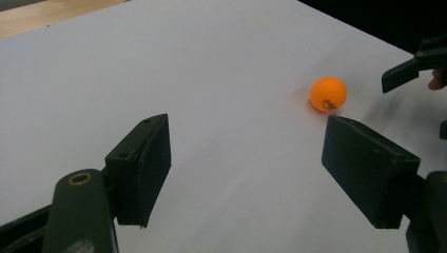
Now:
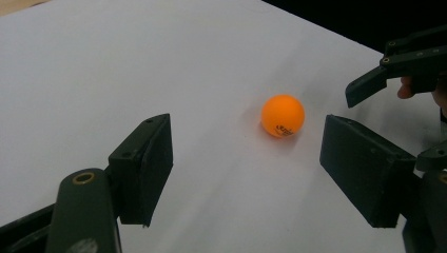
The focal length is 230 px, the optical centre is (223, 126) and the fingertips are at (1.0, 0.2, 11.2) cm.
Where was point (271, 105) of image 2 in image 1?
[319, 85]
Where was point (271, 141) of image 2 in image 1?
[316, 115]
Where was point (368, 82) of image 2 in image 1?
[402, 71]
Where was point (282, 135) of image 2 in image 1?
[327, 109]
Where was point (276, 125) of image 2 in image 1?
[323, 100]
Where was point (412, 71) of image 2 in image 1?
[443, 64]
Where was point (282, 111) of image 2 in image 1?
[329, 88]
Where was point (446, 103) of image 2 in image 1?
out of view
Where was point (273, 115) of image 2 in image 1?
[321, 92]
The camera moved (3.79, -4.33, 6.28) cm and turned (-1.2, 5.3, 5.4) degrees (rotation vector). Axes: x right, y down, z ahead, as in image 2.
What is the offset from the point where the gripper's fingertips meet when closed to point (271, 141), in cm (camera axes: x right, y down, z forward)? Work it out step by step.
In image 1: (316, 115)
Lens distortion: small
With the camera's turn undone = (316, 115) rotated by (1.2, -5.3, -5.4) degrees = (291, 103)
Shift in y = 103 - 141 = -38 px
Pixels from centre = 103 - 126 = -23 px
Depth = (focal length · move down - pixels from centre · move ahead) / shift = (230 · (-4.33) - (-23) · 6.28) / (-38) = (-995.9 - (-144.44)) / (-38) = -851.46 / (-38) = 22.4 cm
Right of the camera = (x - centre x) · depth / focal length = (271 - 223) · 22.4 / 230 = 4.7 cm
Down from the camera = (y - centre y) · depth / focal length = (141 - 126) · 22.4 / 230 = 1.5 cm
Offset = (right, down, depth) - fingertips = (4.7, 1.5, 22.4) - (1.0, 0.2, 11.2) = (3.7, 1.3, 11.2) cm
If I closed now, would that point be between the fingertips? no
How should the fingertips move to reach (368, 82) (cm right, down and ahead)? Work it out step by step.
In image 1: (402, 71)
Lens distortion: small
With the camera's turn undone = (402, 71) rotated by (1.2, -5.3, -5.4) degrees = (365, 55)
Shift in y = 55 - 82 = -27 px
Pixels from centre = 55 - 126 = -71 px
Depth = (focal length · move down - pixels from centre · move ahead) / shift = (230 · (-4.33) - (-71) · 6.28) / (-27) = (-995.9 - (-445.88)) / (-27) = -550.02 / (-27) = 20.4 cm
Right of the camera = (x - centre x) · depth / focal length = (368 - 223) · 20.4 / 230 = 12.9 cm
Down from the camera = (y - centre y) · depth / focal length = (82 - 126) · 20.4 / 230 = -3.9 cm
Offset = (right, down, depth) - fingertips = (12.9, -3.9, 20.4) - (1.0, 0.2, 11.2) = (11.9, -4.1, 9.2) cm
If I closed now, would that point be between the fingertips? no
